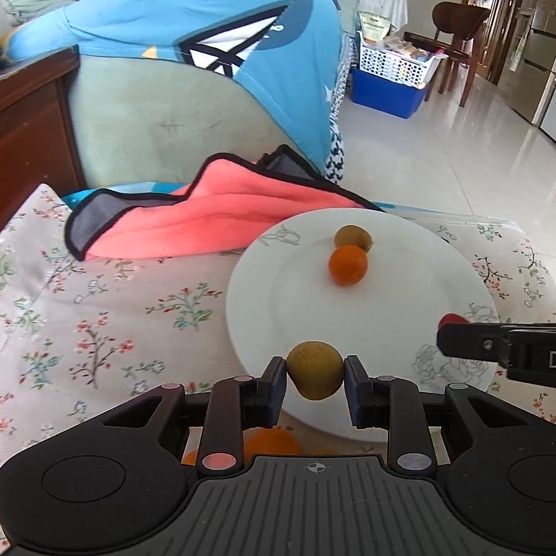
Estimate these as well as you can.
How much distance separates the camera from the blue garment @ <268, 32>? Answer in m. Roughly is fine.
~0.24 meters

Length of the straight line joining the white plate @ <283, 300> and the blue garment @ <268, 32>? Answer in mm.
~240 millimeters

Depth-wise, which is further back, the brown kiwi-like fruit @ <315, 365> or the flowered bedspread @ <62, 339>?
the flowered bedspread

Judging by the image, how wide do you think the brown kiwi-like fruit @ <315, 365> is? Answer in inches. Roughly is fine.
~1 inch

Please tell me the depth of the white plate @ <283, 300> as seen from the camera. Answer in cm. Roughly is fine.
~24 centimeters

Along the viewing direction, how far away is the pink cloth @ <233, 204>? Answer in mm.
~272 millimeters

